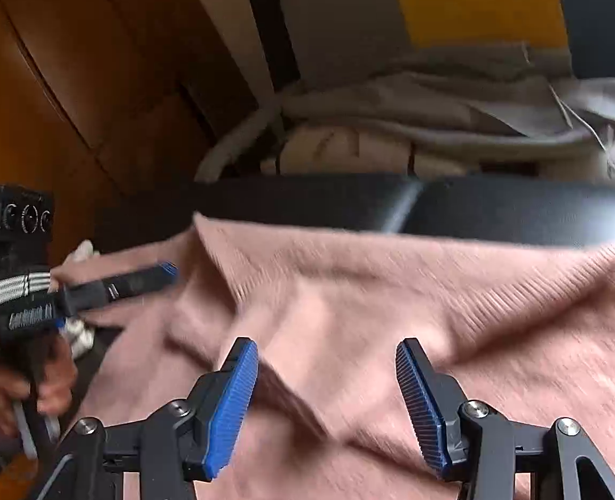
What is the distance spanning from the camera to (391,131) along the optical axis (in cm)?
55.7

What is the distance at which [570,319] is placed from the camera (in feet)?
0.464

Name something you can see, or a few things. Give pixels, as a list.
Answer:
- black seat [538,208]

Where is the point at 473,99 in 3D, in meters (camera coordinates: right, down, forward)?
(0.298, -0.275, 0.498)

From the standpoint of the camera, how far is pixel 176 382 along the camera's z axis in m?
0.251

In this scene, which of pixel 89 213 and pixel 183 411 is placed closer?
pixel 183 411

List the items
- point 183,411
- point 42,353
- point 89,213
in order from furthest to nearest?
1. point 89,213
2. point 42,353
3. point 183,411

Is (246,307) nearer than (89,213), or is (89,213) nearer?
(246,307)

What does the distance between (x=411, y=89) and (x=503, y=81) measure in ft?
0.610

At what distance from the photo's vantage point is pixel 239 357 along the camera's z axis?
0.107 metres

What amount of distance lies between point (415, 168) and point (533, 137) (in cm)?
20.6

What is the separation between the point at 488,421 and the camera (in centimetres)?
6.5

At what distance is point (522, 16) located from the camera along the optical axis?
0.420 m

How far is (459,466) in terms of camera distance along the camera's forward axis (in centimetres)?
6.0

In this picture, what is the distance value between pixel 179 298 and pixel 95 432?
0.251 m

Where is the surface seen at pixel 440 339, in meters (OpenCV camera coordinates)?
(0.075, 0.051, 0.172)

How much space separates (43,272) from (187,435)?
22.6 cm

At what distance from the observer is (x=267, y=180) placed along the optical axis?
473 mm
